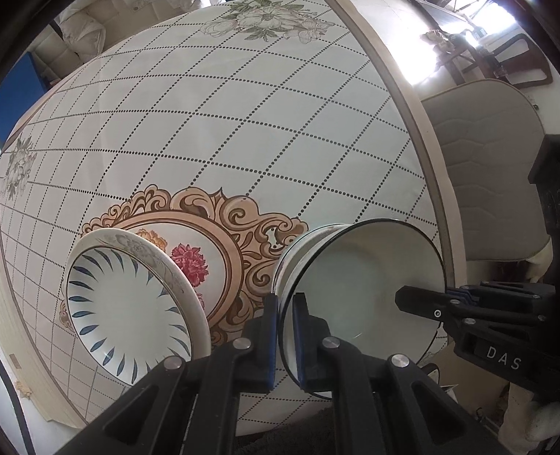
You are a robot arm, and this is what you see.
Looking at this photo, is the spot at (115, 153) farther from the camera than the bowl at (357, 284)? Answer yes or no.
yes
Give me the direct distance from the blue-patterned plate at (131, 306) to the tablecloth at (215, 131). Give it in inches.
The Euclidean distance from the blue-patterned plate at (131, 306) to the tablecloth at (215, 131) measures 9 inches.
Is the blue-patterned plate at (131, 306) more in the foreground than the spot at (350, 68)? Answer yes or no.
yes
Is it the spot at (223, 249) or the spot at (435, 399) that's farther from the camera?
For the spot at (223, 249) versus the spot at (435, 399), the deeper object is the spot at (223, 249).
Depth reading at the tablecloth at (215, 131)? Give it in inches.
The tablecloth at (215, 131) is at a depth of 9 inches.
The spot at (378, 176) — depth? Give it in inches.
The spot at (378, 176) has a depth from the camera of 10 inches.
